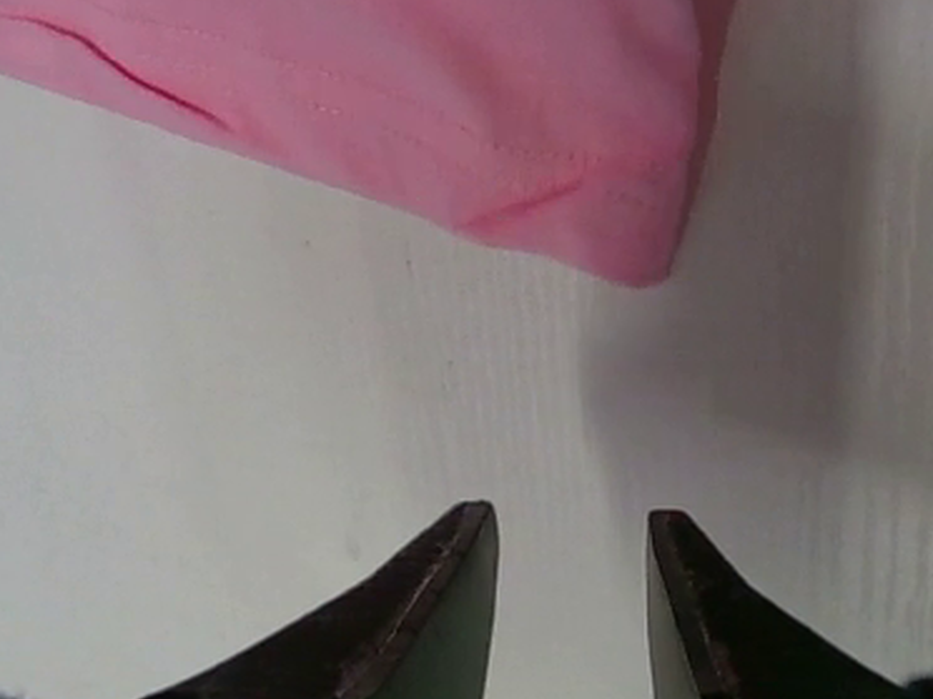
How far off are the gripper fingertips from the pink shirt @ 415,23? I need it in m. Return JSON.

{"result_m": 0.082}

